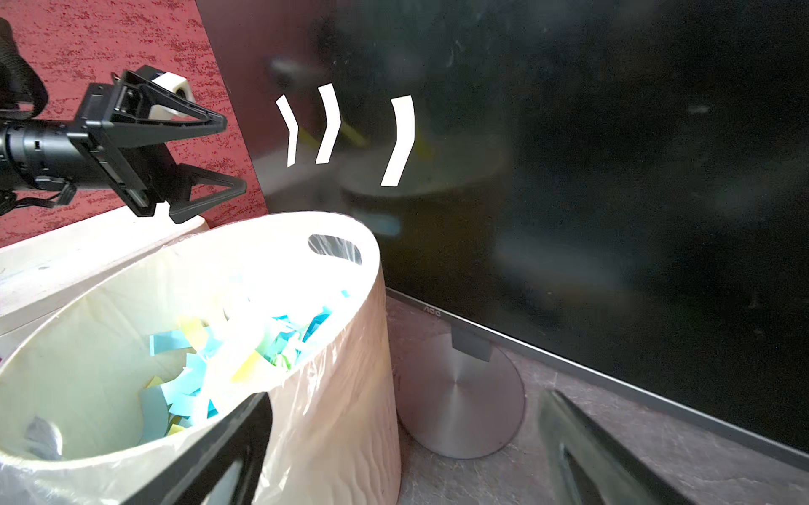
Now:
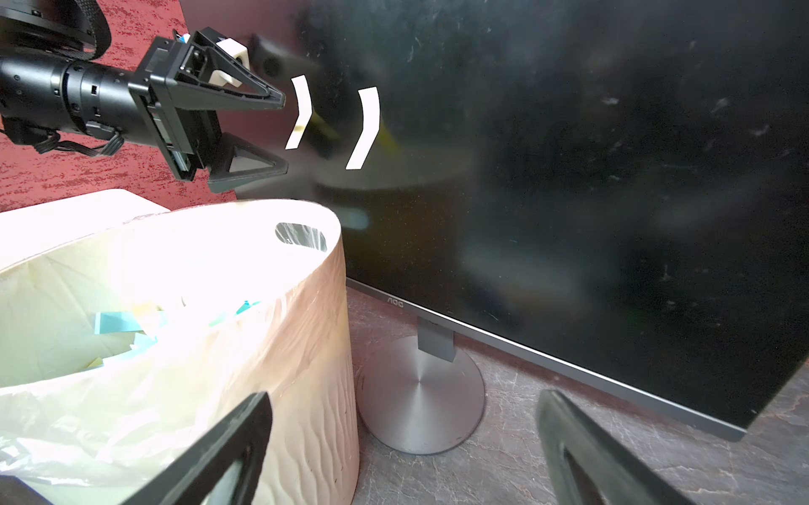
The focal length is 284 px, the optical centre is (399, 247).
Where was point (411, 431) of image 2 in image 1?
[450, 434]
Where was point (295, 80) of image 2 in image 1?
[321, 89]
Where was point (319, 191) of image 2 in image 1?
[350, 200]
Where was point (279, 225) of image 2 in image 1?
[312, 237]
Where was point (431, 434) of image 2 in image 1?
[471, 438]
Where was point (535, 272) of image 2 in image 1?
[591, 290]
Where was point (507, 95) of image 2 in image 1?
[565, 102]
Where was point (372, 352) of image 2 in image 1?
[405, 350]
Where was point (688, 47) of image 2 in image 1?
out of view
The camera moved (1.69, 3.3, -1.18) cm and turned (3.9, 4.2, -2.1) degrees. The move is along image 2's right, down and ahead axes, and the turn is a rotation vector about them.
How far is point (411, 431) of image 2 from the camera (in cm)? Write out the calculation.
Same point in image 1: (450, 434)
Lens distortion: small, but non-square pixels can throw off triangulation
Depth by eye: about 38.6 cm
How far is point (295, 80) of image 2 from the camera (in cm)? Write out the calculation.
Same point in image 1: (321, 89)
Lens distortion: small, but non-square pixels can throw off triangulation
Depth by eye: about 30.1 cm
